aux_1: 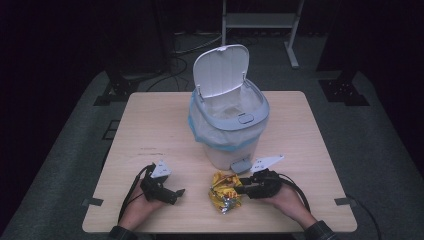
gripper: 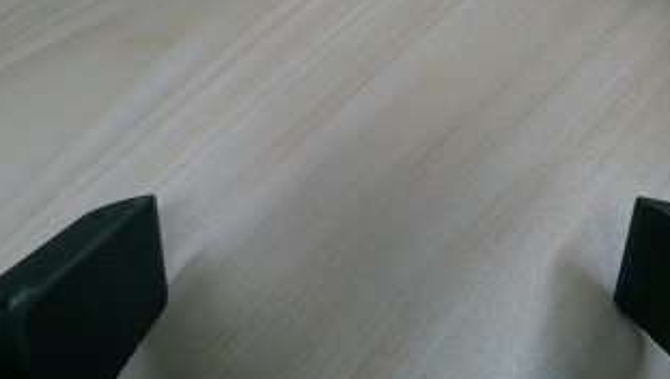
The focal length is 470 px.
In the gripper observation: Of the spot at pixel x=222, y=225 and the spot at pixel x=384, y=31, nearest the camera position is the spot at pixel x=222, y=225.
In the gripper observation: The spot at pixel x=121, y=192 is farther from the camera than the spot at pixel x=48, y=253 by 5.5 cm.
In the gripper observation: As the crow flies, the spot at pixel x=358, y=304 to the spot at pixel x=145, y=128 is 7.4 cm.
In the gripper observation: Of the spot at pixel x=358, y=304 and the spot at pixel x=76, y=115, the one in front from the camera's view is the spot at pixel x=358, y=304.
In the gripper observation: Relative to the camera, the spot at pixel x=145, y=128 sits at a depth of 12.7 cm.
